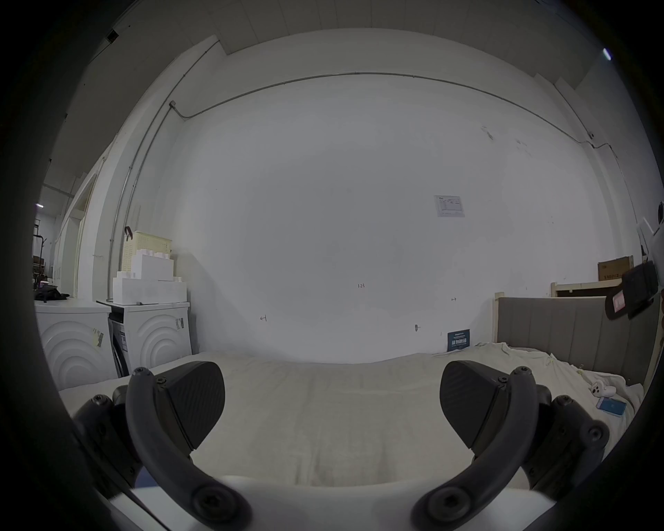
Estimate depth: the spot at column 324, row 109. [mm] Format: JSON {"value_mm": 1388}
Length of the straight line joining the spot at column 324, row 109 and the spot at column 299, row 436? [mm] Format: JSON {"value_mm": 2125}
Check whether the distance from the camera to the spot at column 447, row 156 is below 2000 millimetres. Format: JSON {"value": true}
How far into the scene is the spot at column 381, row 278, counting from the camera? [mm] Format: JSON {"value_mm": 1170}
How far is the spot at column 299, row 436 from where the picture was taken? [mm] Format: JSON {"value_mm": 415}
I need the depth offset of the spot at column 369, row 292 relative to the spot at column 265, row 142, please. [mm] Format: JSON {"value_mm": -225}
